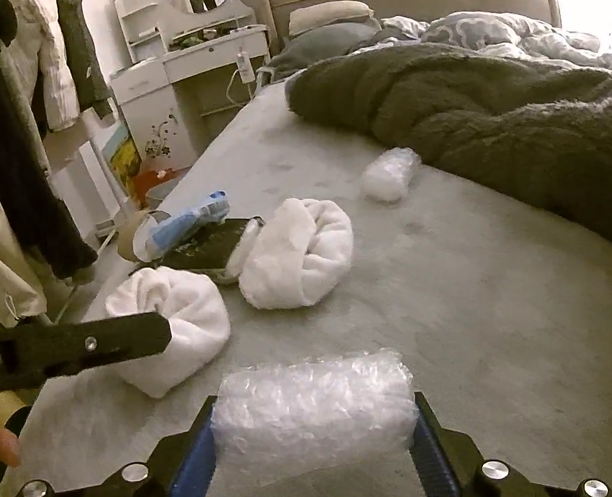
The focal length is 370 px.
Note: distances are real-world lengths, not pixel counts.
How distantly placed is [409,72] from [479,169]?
5.57 inches

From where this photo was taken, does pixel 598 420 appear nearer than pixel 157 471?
No

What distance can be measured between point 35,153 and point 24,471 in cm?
71.7

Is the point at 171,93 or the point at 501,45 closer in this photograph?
the point at 501,45

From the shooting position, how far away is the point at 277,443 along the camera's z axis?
0.294 feet

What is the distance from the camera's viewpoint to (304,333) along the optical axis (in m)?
0.186

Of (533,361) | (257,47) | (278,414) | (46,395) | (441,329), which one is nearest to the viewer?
(278,414)

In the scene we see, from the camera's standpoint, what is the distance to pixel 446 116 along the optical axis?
0.303m

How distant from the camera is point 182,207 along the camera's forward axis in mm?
390

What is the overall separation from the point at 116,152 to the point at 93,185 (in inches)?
9.94

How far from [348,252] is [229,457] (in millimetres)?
130

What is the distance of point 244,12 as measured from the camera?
1.552 metres

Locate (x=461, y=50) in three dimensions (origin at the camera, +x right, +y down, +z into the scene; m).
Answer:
(0.167, -0.227, 0.338)

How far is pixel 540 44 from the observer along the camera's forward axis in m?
1.033

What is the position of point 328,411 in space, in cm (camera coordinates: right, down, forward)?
(0.6, 4.5, 9.3)

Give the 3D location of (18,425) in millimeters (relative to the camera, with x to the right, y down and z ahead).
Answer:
(-436, 240, 370)

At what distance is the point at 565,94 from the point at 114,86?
1.775 m

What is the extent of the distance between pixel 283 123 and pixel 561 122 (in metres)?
0.460

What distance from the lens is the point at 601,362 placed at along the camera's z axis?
0.400ft

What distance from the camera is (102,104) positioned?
99.4cm

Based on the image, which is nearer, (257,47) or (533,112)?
(533,112)

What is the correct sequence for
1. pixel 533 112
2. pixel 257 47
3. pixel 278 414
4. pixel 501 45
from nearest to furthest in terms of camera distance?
pixel 278 414 → pixel 533 112 → pixel 501 45 → pixel 257 47

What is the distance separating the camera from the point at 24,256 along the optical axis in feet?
2.046
